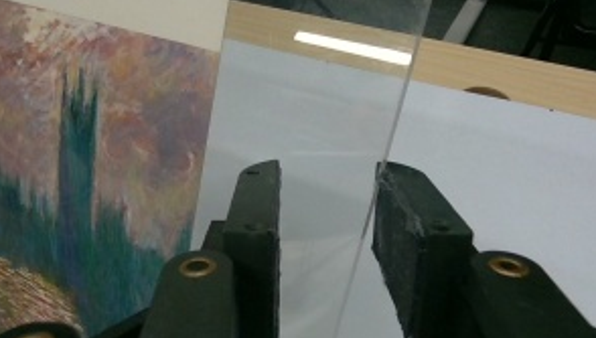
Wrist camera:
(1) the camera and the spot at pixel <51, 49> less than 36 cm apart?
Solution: Yes
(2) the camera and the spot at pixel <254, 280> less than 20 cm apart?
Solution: Yes
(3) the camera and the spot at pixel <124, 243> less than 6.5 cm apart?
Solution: No
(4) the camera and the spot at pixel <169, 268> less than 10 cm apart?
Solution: Yes
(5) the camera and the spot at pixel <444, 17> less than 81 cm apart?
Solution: No
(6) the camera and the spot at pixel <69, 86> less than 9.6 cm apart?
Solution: No
